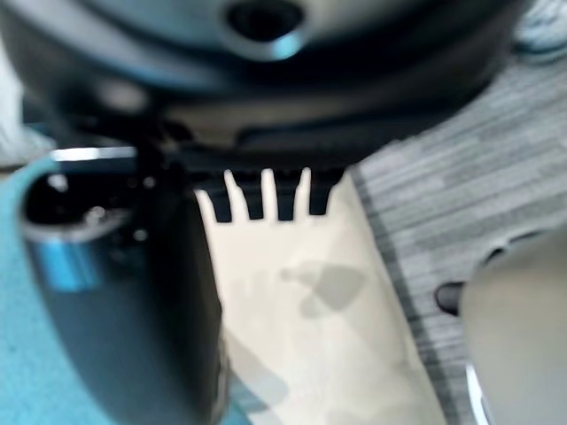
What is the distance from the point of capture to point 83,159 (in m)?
0.050

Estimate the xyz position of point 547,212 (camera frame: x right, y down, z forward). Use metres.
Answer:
(0.542, -0.020, 0.544)

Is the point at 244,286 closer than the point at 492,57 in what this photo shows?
No

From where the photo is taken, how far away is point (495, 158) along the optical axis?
610 mm

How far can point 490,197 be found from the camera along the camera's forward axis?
1.954ft

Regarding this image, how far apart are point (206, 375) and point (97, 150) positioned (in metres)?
0.058

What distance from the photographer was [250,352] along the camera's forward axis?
0.248m

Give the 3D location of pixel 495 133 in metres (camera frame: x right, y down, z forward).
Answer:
(0.496, -0.206, 0.621)

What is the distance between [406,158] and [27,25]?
769mm

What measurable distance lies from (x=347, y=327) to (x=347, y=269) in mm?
50

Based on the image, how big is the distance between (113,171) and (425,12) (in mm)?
59

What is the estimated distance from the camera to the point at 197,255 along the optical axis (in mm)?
64

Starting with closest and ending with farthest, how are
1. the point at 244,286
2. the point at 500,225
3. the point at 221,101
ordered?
the point at 221,101 → the point at 244,286 → the point at 500,225

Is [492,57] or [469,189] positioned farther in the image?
[469,189]

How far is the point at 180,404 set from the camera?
0.206 feet

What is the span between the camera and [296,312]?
0.792 feet

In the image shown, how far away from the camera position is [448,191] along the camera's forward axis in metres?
0.637

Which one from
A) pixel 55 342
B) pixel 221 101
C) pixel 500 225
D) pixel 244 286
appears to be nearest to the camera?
pixel 221 101

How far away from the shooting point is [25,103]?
1.94 inches

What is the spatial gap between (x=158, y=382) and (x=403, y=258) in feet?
2.195

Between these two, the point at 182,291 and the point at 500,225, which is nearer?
the point at 182,291

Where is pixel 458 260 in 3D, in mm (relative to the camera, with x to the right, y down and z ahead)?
(388, 86, 591)

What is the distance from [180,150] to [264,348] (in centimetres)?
22.5
